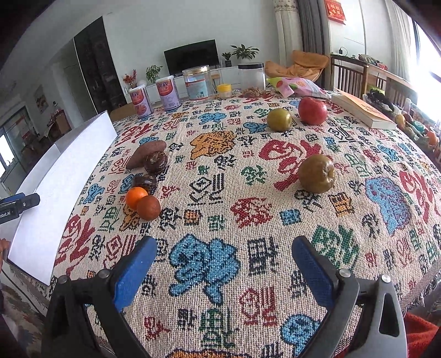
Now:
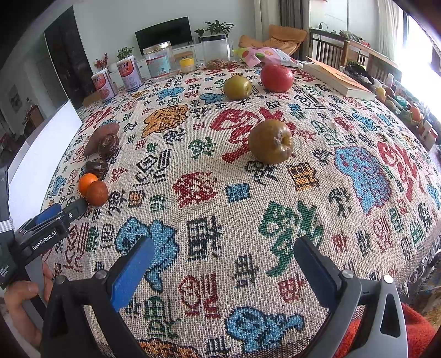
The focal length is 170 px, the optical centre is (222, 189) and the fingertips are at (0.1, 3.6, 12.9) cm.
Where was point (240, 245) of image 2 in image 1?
[295, 262]
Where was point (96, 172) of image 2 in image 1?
[146, 187]
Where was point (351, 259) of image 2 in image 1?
[379, 273]
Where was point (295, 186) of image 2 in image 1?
[335, 212]
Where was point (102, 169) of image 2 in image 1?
[152, 184]
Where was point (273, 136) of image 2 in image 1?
[321, 169]
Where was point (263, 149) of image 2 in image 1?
[312, 180]
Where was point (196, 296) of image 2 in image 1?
[255, 307]
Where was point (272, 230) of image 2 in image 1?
[320, 249]
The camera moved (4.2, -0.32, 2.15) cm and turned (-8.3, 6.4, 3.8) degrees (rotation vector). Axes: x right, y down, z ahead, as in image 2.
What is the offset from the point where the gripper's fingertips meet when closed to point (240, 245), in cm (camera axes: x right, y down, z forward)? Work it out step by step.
In image 1: (295, 262)
Lens distortion: too large to triangulate
Depth: about 13.8 cm
Right of the camera: about 1.5 cm
Down from the camera: about 4.7 cm
From the fingertips = (right, down, depth) - fingertips = (1.5, 4.7, 13.8) - (0.1, 3.6, 12.9) = (1.4, 1.1, 0.9) cm
Would the fingertips close on that exact spot? maybe
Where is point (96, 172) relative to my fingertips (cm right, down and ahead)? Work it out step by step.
In image 1: (146, 187)
Lens distortion: too large to triangulate
Depth: about 19.2 cm
Right of the camera: about -17.9 cm
Down from the camera: about -2.4 cm
From the fingertips = (right, down, depth) - fingertips = (-17.9, -2.4, 19.2) - (0.1, 3.6, 12.9) = (-18.0, -6.0, 6.3) cm
Would the fingertips close on that exact spot? no
